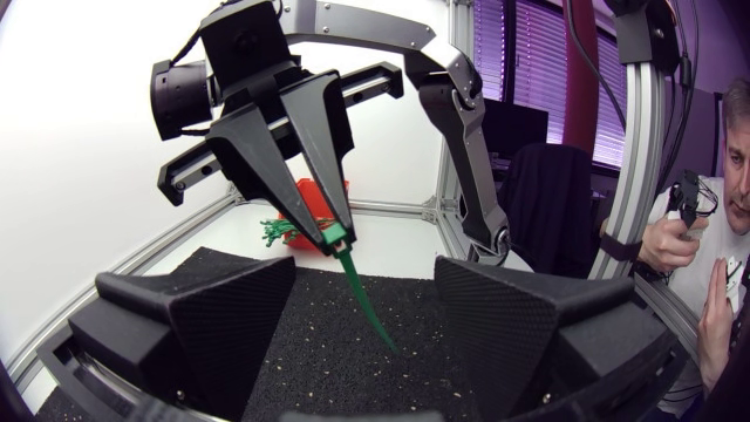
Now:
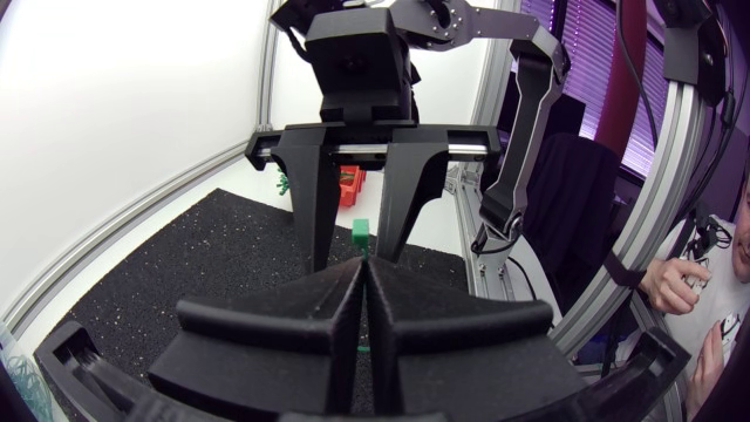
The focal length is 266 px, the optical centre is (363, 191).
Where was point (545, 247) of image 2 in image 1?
[535, 256]
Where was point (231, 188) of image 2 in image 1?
[215, 245]
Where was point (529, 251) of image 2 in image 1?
[521, 263]
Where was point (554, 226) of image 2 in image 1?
[539, 235]
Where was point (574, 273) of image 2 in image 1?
[568, 274]
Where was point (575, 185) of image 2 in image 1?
[553, 191]
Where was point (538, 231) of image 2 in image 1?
[525, 241]
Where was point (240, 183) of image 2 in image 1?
[224, 239]
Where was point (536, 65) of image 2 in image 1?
moved
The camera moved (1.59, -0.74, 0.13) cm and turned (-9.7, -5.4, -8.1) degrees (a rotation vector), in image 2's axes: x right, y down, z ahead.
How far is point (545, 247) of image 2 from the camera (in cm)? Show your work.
In image 1: (535, 256)
Lens distortion: too large to triangulate
Depth ≈ 96.7 cm
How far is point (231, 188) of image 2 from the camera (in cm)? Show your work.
In image 1: (215, 245)
Lens distortion: too large to triangulate
Depth ≈ 62.3 cm
